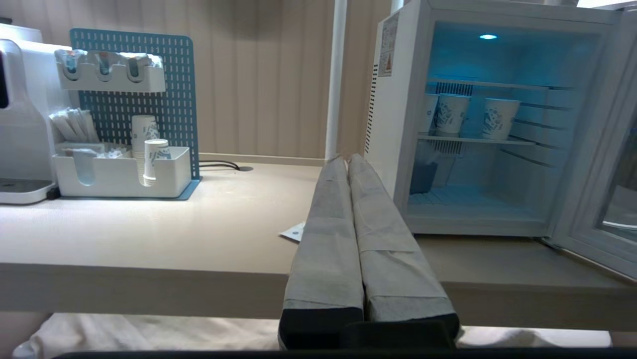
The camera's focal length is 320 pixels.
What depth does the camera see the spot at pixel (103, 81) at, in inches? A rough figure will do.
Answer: 30 in
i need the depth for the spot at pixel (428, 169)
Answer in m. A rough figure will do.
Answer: 0.78 m
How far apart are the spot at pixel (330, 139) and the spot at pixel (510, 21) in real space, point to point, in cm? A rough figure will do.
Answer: 52 cm
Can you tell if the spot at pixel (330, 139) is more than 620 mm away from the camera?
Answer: Yes
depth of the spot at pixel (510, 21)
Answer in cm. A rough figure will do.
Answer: 56 cm
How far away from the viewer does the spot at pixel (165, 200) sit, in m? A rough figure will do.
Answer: 0.81 m
